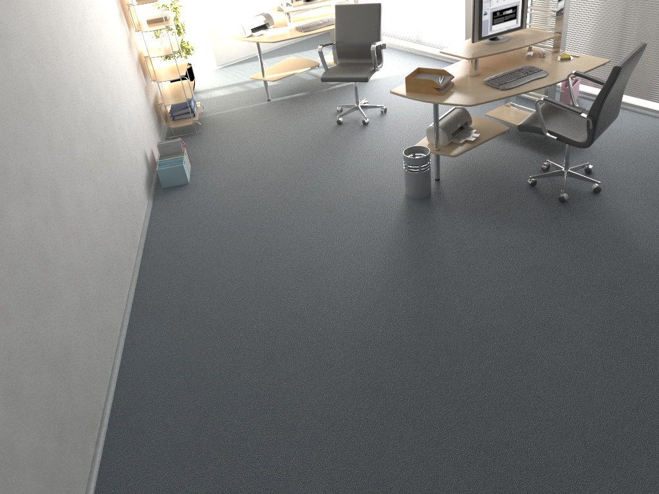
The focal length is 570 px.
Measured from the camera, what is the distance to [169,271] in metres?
4.19

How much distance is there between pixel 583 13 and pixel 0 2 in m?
4.88

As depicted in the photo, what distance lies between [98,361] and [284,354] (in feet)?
3.44

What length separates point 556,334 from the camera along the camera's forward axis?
10.6ft

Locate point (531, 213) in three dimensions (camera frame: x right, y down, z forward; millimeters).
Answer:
(1488, -244, 4194)

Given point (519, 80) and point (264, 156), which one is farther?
point (264, 156)

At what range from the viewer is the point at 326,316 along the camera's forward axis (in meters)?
3.59

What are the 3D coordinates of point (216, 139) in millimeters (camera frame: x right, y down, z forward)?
(-1188, -1127, 6004)

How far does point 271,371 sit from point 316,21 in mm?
4531

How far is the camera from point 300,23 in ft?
21.5

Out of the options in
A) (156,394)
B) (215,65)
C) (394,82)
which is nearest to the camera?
(156,394)

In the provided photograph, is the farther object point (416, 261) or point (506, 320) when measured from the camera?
point (416, 261)

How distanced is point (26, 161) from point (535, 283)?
2965 mm

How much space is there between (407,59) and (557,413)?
5496mm

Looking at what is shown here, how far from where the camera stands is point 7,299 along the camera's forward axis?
2.39 metres

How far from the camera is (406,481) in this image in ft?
8.59

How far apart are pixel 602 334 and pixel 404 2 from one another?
18.0ft

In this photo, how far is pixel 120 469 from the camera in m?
2.87

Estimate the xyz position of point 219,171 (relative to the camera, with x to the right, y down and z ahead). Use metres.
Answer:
(-1.05, -0.72, 5.40)

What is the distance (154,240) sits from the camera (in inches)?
180

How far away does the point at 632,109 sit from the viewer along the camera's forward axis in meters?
5.31

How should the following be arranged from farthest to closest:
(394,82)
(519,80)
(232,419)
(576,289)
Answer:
1. (394,82)
2. (519,80)
3. (576,289)
4. (232,419)

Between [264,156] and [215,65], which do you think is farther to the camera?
[215,65]
